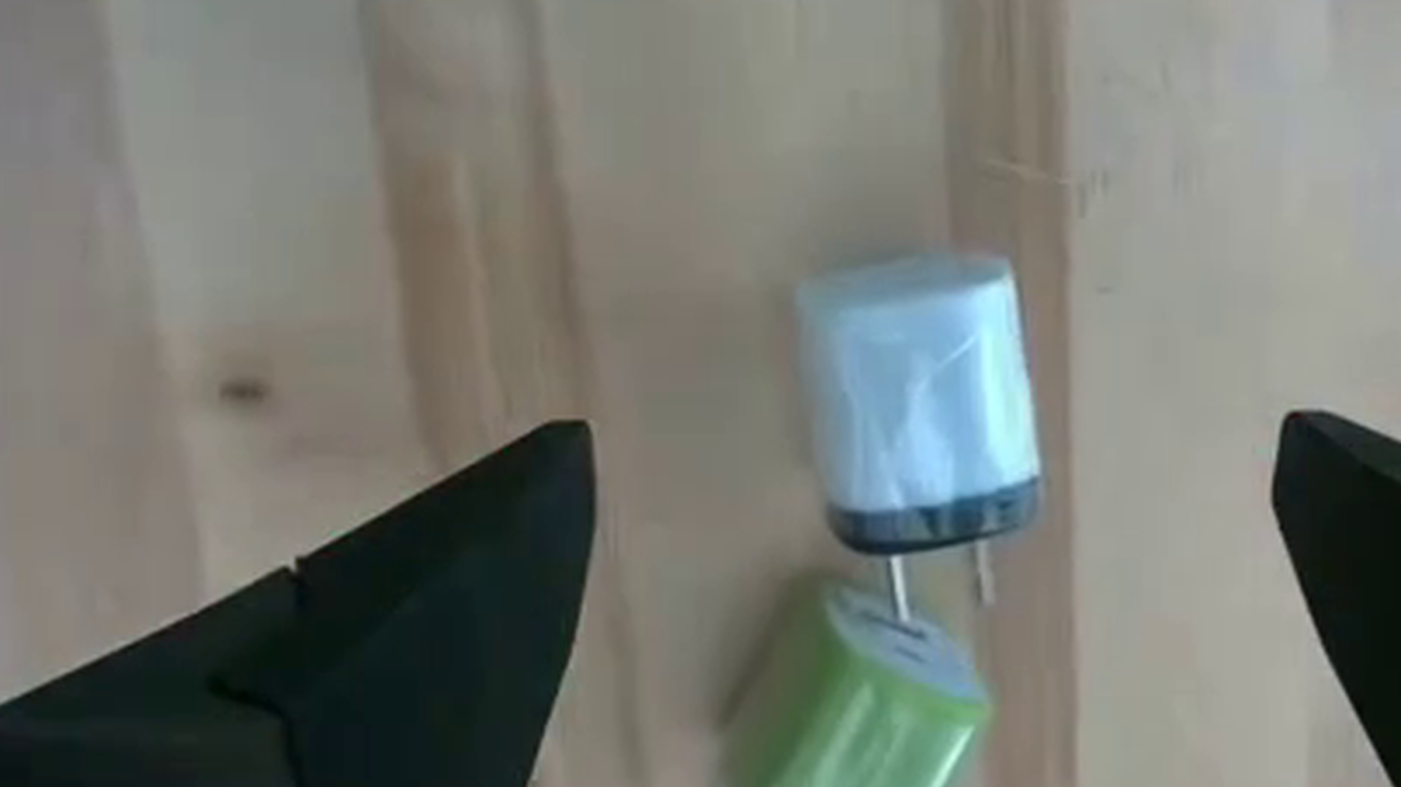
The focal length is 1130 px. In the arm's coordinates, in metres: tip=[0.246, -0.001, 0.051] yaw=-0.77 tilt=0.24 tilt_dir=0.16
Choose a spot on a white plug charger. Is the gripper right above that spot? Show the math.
White plug charger: at (920, 403)
Where the gripper would land: (894, 385)
Gap right in the image: about 0.004 m
Gap up in the image: about -0.002 m
Image right, in the arm's axes = (cos(yaw), sin(yaw)) = (cos(-0.77), sin(-0.77)) = (0.718, -0.696)
Image up, in the arm's axes = (-sin(yaw), cos(yaw)) = (0.696, 0.718)
Move = gap right * image right + gap up * image up = 0.004 * (0.718, -0.696) + (-0.002) * (0.696, 0.718) = (0.001, -0.004) m
Target = tip + move = (0.246, -0.001) + (0.001, -0.004) = (0.247, -0.005) m
Distance to move = sqrt(0.001^2 + (-0.004)^2) = 0.004 m
Lined up (within 0.02 m)? 0.004 < 0.02, so yes
